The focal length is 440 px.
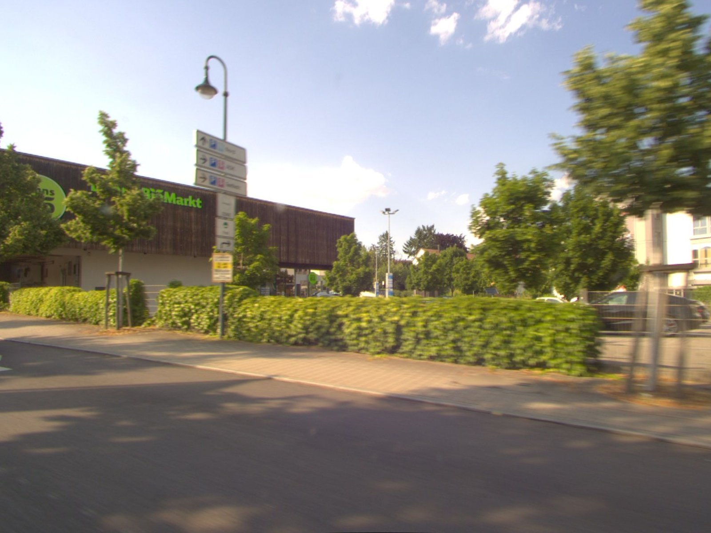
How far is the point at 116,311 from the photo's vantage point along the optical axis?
1354cm

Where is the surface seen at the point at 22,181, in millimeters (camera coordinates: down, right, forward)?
(-3760, -15330, 21023)

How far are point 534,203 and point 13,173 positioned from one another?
2201 cm

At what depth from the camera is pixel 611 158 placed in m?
5.21

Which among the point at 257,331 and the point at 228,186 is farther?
the point at 228,186

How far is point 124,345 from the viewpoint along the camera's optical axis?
1010 centimetres

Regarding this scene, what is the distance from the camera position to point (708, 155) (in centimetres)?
510

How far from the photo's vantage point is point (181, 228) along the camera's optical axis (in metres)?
35.3

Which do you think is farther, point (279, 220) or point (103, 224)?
point (279, 220)

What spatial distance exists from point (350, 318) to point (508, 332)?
3.09 m

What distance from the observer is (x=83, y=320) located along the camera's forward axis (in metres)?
15.1

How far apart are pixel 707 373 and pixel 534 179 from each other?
27.9ft

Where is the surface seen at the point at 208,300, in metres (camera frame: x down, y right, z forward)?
(0.86, -3.81, 11.53)

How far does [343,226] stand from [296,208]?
6.77 m

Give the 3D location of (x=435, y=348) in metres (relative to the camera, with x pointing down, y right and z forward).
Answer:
(1.42, 1.45, 7.77)

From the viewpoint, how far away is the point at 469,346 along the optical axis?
7.40m

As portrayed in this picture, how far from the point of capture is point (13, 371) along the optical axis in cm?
749

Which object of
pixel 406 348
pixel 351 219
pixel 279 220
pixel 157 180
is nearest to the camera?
pixel 406 348

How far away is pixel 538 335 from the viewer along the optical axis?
6820 mm

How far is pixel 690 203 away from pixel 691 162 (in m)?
0.50

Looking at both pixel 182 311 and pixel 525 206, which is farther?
pixel 525 206

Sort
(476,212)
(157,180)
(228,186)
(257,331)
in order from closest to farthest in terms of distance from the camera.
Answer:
(257,331)
(228,186)
(476,212)
(157,180)

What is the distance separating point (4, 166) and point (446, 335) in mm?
21766
